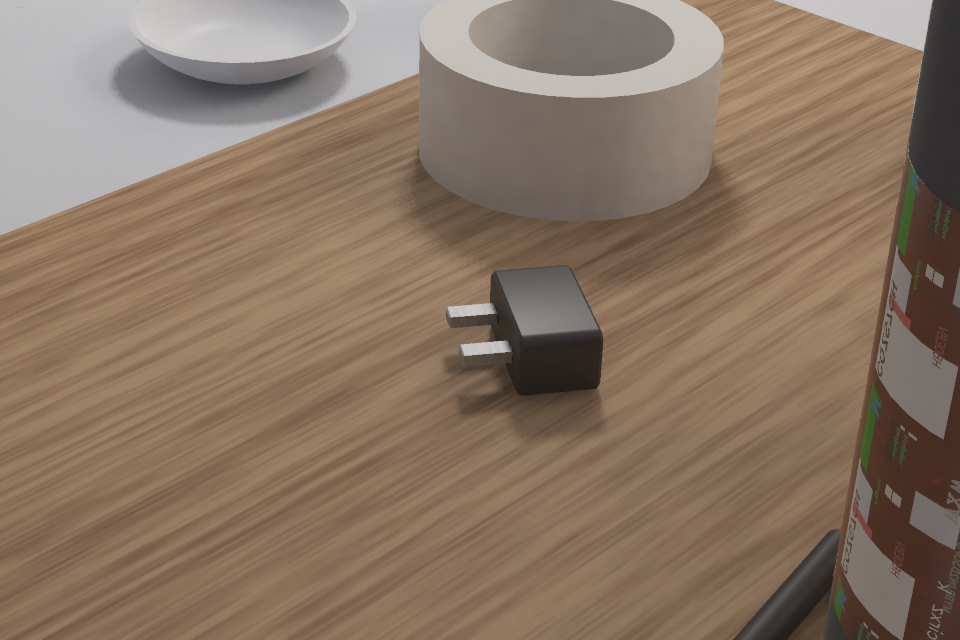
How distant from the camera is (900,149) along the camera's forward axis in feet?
2.227

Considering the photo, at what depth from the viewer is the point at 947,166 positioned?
318mm

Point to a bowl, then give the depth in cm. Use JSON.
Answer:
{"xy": [242, 36], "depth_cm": 74.8}

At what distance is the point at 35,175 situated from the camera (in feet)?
2.114

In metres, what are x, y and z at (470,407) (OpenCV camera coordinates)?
(-0.003, 0.026, 0.523)

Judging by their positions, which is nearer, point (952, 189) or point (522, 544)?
point (952, 189)

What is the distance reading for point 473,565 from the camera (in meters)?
0.462

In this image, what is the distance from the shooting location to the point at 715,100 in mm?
639

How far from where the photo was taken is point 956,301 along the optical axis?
32.3 centimetres

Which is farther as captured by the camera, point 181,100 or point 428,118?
point 181,100

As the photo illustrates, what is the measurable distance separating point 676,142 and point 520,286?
0.111 m

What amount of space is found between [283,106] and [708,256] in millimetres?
195

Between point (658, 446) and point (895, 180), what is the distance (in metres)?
0.201

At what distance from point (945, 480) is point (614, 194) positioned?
0.293m

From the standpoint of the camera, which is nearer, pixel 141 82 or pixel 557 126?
pixel 557 126

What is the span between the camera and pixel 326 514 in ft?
1.569

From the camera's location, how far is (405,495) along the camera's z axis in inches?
19.15

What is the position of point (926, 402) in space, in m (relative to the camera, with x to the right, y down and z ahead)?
(0.086, 0.016, 0.338)
